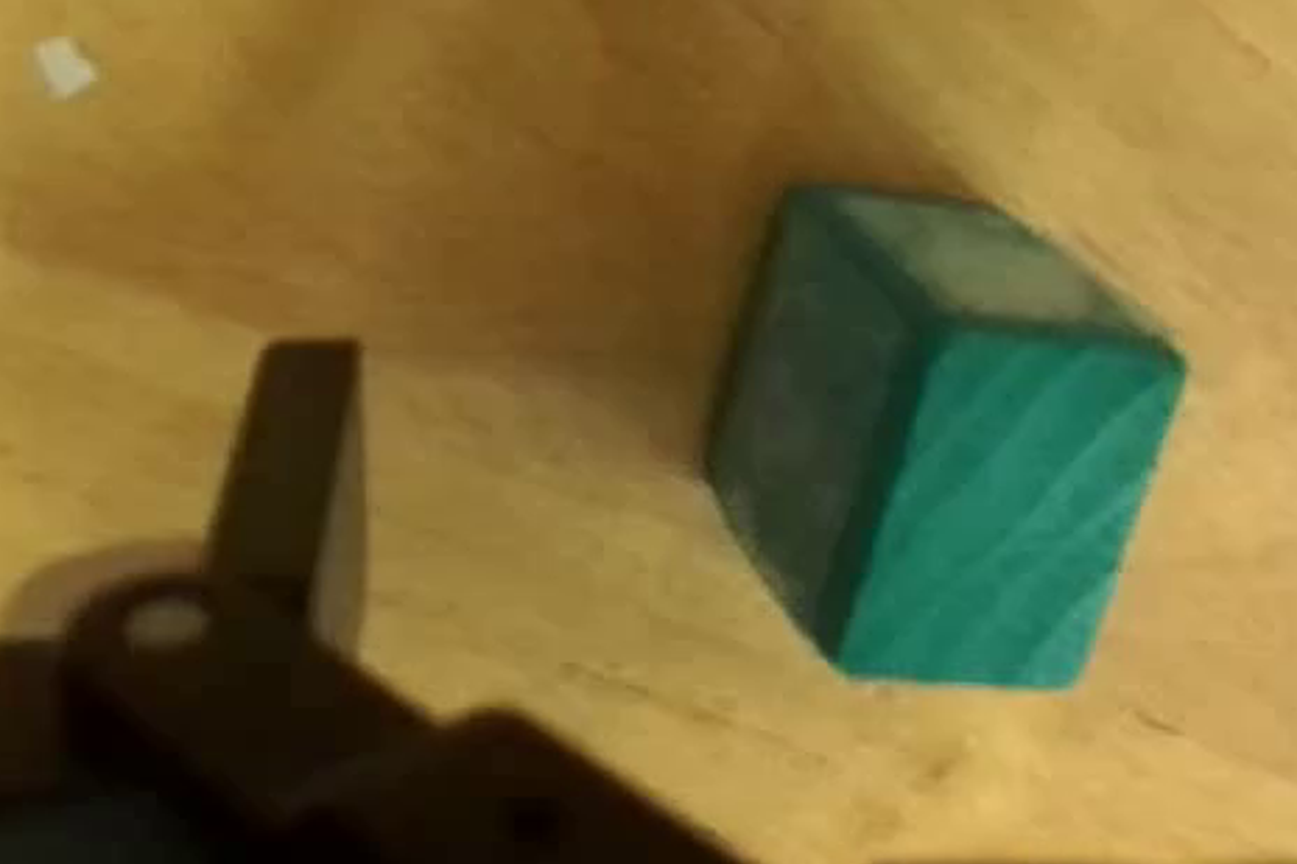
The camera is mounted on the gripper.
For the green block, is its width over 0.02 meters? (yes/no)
yes

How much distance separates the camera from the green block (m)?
0.162

